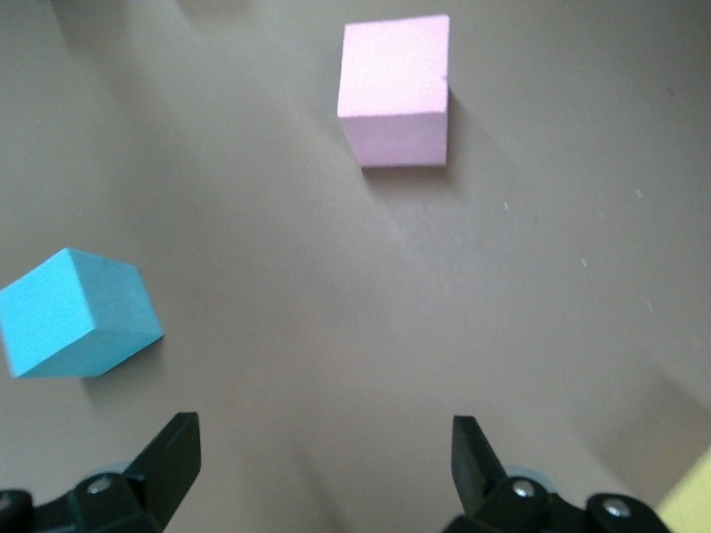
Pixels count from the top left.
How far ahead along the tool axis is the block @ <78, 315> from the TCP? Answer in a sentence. Along the gripper's pointing direction, the block @ <78, 315> lies ahead of the fingertips by 0.093 metres.
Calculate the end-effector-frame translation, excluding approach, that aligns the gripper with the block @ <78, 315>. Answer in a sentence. To center the block @ <78, 315> on the tool axis, the gripper moves 0.154 metres to the left and 0.021 metres up.
